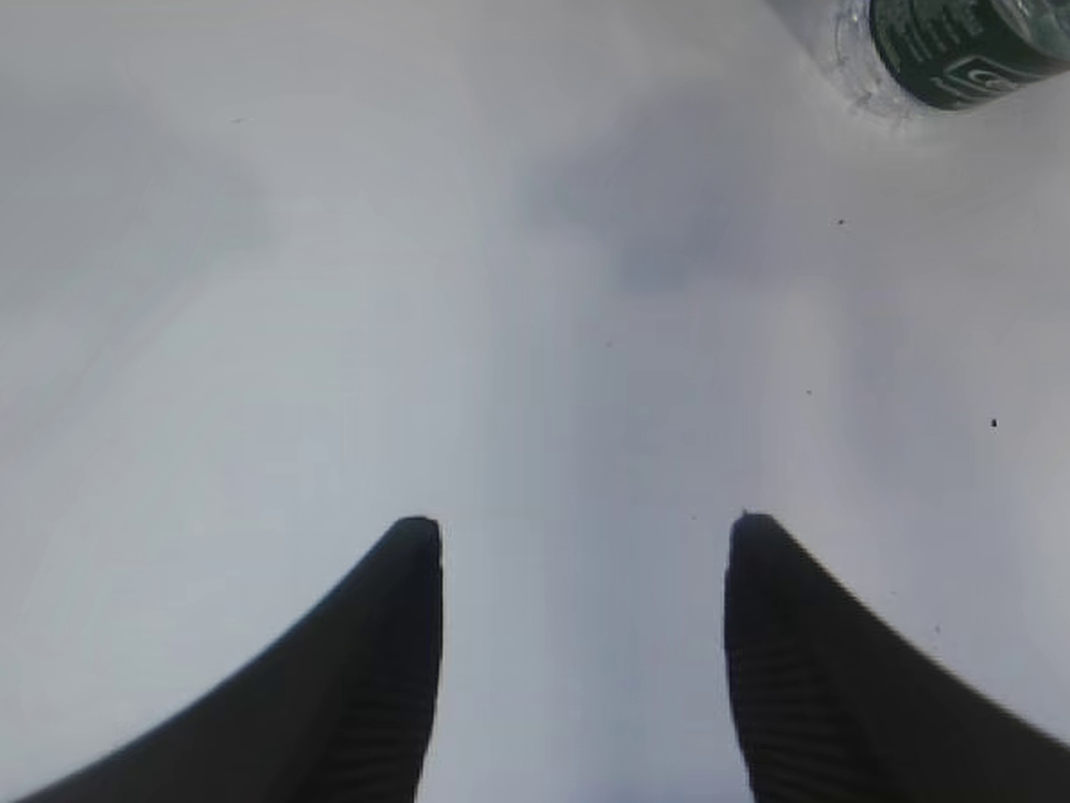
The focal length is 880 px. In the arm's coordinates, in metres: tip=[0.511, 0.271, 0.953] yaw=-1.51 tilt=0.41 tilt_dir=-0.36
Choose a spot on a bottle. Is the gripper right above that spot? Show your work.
Bottle: at (947, 27)
Where the gripper would land: (487, 442)
Gap right in the image ≈ 0.123 m
Gap up in the image ≈ 0.124 m
Image right, in the arm's axes = (cos(yaw), sin(yaw)) = (cos(-1.51), sin(-1.51)) = (0.061, -0.998)
Image up, in the arm's axes = (-sin(yaw), cos(yaw)) = (0.998, 0.061)
Move = gap right × image right + gap up × image up = 0.123 × (0.061, -0.998) + 0.124 × (0.998, 0.061) = (0.131, -0.115) m
New position = tip + move = (0.511, 0.271) + (0.131, -0.115) = (0.642, 0.156) m
Length of the move = √(0.131² + (-0.115)²) = 0.174 m
Lined up (within 0.02 m)? 0.174 ≥ 0.02, so no
